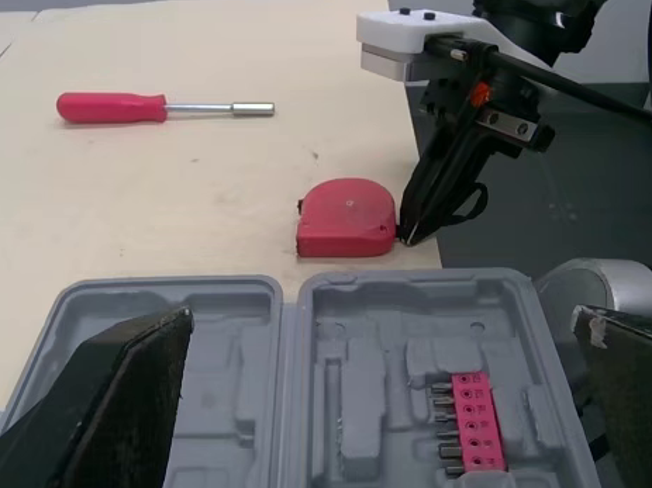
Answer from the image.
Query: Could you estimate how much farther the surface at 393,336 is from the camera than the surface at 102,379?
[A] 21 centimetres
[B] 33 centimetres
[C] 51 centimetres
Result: [A]
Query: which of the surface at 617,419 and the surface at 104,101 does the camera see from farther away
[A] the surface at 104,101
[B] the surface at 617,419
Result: [A]
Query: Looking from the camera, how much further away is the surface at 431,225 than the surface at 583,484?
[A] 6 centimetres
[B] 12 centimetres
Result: [B]
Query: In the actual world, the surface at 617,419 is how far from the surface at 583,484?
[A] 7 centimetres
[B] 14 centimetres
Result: [B]
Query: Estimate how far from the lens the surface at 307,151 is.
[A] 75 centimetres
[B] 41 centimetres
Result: [B]
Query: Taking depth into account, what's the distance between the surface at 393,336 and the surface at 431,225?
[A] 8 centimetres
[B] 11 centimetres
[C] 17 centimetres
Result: [A]
